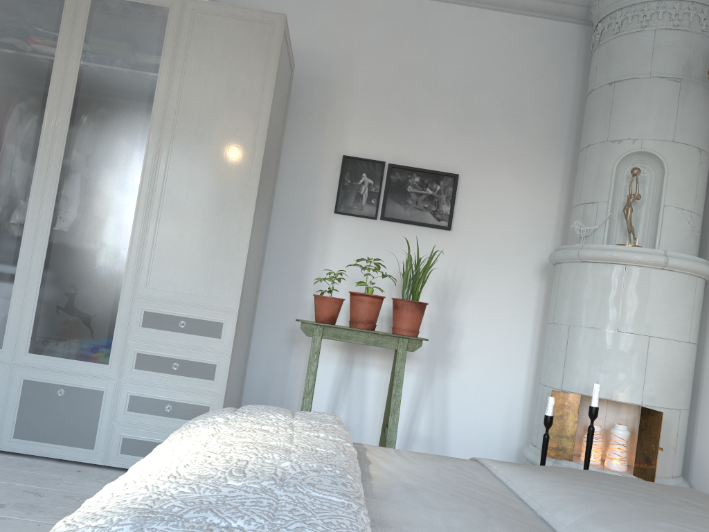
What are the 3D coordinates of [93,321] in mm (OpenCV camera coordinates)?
(-2168, 363, 5093)

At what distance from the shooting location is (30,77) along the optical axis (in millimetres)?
5725

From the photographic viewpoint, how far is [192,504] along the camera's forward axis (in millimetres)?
730

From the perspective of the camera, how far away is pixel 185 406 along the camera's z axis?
2.76 meters

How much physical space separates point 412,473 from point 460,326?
2348 millimetres

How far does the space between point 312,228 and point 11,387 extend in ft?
5.62

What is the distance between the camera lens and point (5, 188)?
17.4 ft

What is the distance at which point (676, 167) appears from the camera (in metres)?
2.90

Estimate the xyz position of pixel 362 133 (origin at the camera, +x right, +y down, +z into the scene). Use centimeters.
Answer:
(5, -84, 360)

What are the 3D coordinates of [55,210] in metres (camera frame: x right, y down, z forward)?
(-2.66, -0.59, 5.47)

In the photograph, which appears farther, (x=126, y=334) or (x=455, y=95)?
(x=455, y=95)

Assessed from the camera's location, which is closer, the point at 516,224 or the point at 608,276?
the point at 608,276

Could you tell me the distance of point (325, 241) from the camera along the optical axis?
3.56 meters

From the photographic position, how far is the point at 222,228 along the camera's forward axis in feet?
9.20

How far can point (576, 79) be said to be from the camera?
12.0 ft

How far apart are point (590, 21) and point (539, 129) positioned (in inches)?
28.2

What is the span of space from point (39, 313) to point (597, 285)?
4.60 metres

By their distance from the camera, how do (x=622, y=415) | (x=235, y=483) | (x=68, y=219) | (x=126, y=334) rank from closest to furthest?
(x=235, y=483) < (x=126, y=334) < (x=622, y=415) < (x=68, y=219)

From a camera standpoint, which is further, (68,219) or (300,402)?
(68,219)

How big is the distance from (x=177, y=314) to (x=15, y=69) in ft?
14.1

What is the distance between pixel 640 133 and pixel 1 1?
5.87m

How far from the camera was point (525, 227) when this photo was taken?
3600mm

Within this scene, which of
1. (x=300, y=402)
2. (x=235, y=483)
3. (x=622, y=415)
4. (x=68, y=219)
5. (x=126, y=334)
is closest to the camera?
(x=235, y=483)
